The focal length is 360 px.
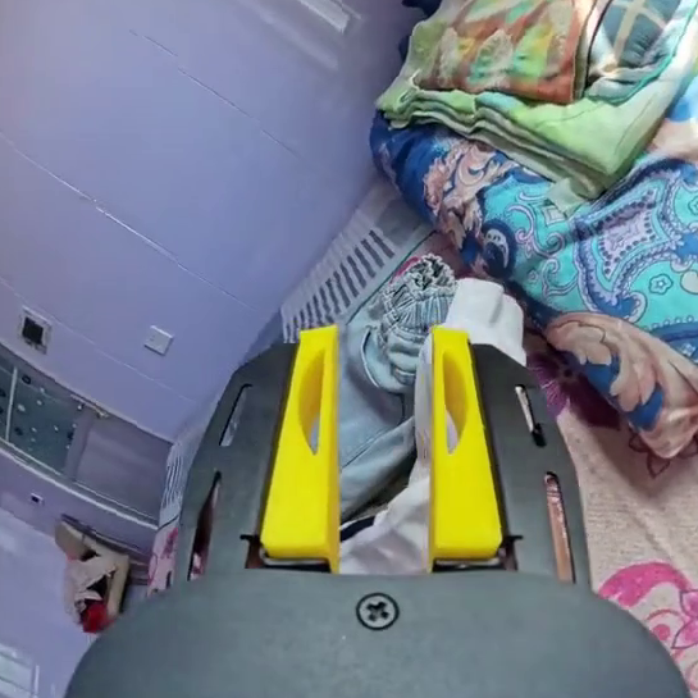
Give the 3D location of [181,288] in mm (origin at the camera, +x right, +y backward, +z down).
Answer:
(-717, -1448, -249)

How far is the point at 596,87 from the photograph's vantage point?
1.040 feet

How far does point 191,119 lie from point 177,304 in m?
0.755

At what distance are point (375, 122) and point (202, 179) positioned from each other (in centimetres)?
68.4

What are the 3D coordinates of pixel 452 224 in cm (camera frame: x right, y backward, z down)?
(18.3, -60.6, -22.2)

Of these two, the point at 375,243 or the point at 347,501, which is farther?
the point at 375,243

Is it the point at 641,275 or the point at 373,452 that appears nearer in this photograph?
the point at 641,275

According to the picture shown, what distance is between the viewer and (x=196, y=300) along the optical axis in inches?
58.41

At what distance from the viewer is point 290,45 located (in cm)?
102.7

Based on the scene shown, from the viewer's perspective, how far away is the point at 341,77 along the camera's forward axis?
1.114m

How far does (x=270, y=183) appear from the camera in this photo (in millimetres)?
1287

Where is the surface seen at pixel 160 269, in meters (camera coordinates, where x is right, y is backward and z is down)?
(-0.792, -1.391, -0.323)

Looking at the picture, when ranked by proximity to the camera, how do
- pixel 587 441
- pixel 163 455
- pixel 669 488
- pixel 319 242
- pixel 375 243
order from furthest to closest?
pixel 163 455 → pixel 319 242 → pixel 375 243 → pixel 587 441 → pixel 669 488

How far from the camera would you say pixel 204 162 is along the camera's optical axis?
1.204m

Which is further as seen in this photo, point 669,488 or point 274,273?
point 274,273

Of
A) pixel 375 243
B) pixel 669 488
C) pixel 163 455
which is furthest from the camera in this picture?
pixel 163 455

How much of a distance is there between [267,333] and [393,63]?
1.163 metres

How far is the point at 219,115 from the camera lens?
112.7cm

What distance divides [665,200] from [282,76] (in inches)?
51.50

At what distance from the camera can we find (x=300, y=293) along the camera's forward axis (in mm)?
1360

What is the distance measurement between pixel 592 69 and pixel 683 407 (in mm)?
434

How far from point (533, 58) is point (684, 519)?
64.0 centimetres

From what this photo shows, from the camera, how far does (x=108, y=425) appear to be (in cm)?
178.3
